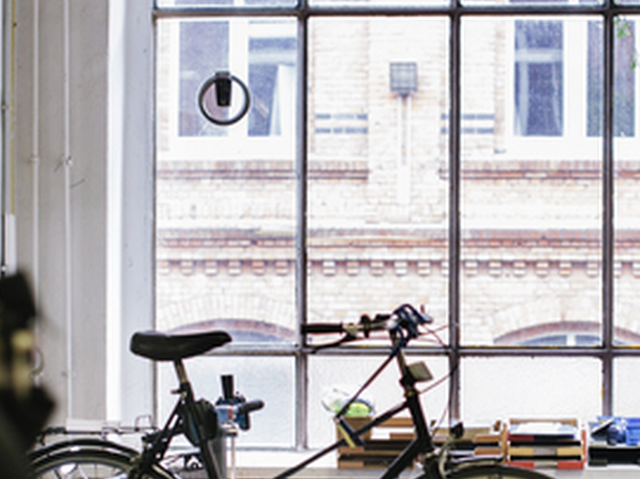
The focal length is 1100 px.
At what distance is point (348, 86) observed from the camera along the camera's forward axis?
497cm

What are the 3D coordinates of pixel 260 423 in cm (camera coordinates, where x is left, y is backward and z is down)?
(26, -494, 83)

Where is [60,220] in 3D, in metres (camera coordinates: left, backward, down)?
(1.11, -4.82, -0.08)

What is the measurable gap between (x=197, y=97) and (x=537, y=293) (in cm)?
178

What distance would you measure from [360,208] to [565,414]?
1.30m

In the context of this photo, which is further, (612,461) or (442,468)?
(612,461)

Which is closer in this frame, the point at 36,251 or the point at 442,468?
the point at 442,468

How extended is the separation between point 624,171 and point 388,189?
41.6 inches

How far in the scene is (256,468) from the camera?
15.2 feet

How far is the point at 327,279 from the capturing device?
4.97m

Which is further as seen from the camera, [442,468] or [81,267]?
[81,267]

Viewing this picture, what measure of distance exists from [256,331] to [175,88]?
1.17 m

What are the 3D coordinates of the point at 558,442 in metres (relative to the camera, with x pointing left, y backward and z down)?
(-0.98, -4.45, 0.84)

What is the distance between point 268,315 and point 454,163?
42.7 inches

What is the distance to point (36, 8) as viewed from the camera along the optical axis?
4830mm

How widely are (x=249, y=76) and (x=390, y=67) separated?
647 millimetres

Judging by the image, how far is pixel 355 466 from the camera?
454 centimetres

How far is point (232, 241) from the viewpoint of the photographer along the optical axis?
198 inches

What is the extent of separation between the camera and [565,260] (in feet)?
15.9

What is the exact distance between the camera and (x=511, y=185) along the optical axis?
16.0 ft

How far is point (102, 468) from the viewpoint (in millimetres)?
4320
